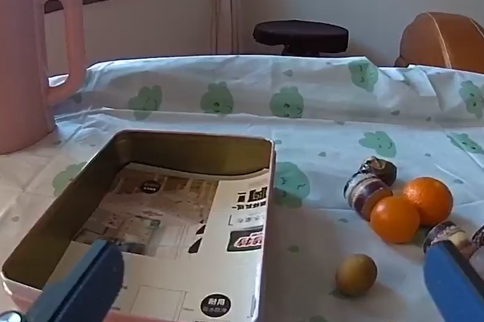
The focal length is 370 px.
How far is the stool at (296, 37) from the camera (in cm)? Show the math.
Actual span ≈ 57.8 cm
Endpoints: (252, 35), (348, 41)
Span in pixels = √((348 - 252)² + (41 - 35)²) = 96 px
Depth = focal length × actual span / span in pixels = 370 × 57.8 / 96 = 222.8 cm
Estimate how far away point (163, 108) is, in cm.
46.9
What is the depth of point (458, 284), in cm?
8.1
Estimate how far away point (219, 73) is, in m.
0.491
